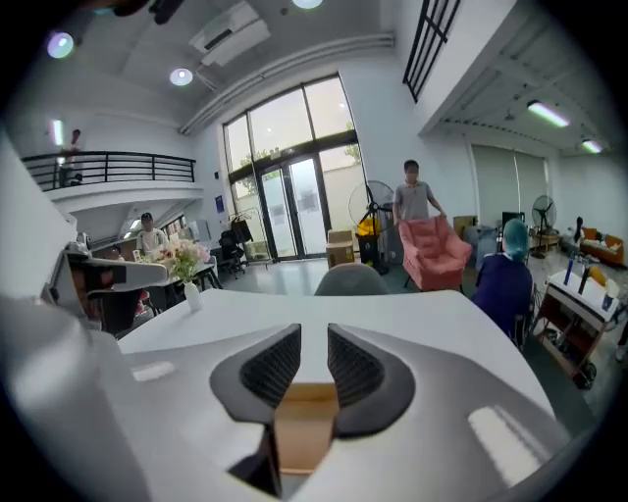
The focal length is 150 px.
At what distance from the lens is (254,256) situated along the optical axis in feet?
13.79

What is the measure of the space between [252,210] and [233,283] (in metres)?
1.95

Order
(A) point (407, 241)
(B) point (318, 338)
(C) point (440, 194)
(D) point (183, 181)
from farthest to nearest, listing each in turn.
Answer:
1. (D) point (183, 181)
2. (C) point (440, 194)
3. (A) point (407, 241)
4. (B) point (318, 338)

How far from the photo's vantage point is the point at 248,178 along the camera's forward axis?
3577 millimetres

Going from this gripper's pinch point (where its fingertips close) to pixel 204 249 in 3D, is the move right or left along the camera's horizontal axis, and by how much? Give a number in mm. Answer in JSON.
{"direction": "left", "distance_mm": 479}

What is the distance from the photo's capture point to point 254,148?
10.891 ft

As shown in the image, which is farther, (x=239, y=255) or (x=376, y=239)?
(x=239, y=255)

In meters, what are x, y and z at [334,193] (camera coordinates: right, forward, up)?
(0.463, 3.171, 1.279)

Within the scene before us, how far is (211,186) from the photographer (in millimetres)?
3623

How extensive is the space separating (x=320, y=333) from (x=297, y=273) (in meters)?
2.75

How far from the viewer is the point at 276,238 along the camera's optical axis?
3861 mm

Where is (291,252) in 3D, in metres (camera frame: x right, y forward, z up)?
(-0.561, 3.840, -0.046)

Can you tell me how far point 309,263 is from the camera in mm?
3481

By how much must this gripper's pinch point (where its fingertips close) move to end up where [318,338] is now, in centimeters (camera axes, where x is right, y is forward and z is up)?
(2.0, 23.1, -16.7)

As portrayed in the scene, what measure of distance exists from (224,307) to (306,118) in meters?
4.05

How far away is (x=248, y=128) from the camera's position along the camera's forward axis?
3.17 m

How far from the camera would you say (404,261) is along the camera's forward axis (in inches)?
63.39

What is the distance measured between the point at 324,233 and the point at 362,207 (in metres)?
1.06

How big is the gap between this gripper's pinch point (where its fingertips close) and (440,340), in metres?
0.34

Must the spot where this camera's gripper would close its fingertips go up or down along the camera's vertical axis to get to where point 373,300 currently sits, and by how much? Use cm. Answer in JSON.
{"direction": "down", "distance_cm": 10.4}

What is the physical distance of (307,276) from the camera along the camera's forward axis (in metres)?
2.84

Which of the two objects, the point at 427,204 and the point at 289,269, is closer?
the point at 427,204

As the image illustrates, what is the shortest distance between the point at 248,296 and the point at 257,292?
2080 mm

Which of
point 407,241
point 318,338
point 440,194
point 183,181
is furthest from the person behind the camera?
point 183,181

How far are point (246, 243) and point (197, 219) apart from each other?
6.630ft

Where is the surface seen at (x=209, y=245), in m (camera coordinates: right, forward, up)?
(-3.132, 3.942, 0.156)

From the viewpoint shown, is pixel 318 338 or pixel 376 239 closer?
pixel 318 338
